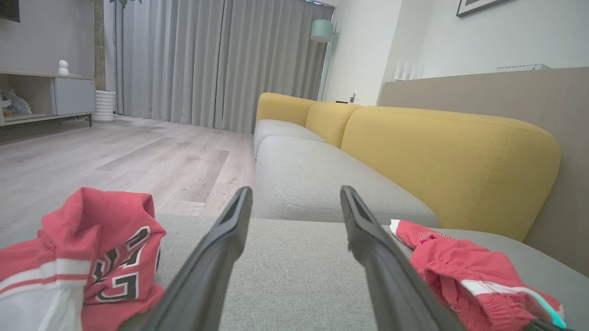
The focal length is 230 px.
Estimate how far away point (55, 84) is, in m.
1.747
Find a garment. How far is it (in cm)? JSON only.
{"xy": [78, 272], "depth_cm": 14.8}
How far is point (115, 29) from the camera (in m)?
2.888
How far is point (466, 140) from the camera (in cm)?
73.4
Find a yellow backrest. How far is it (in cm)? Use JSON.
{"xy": [475, 162], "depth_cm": 69.1}
